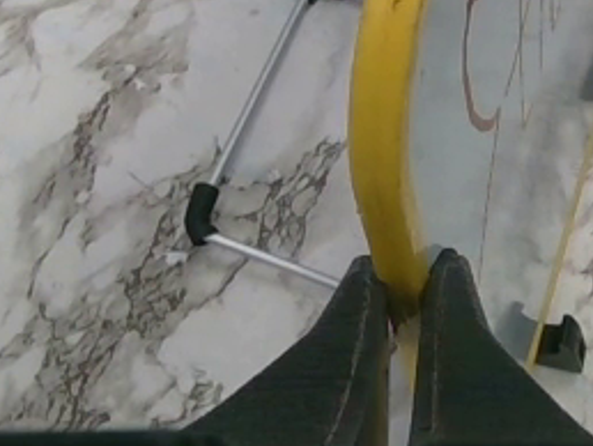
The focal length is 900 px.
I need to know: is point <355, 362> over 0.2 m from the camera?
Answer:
no
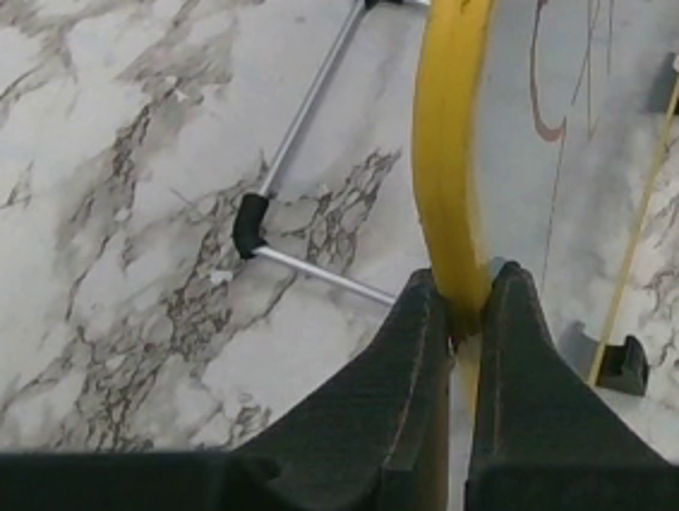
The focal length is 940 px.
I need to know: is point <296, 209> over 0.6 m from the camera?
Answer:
no
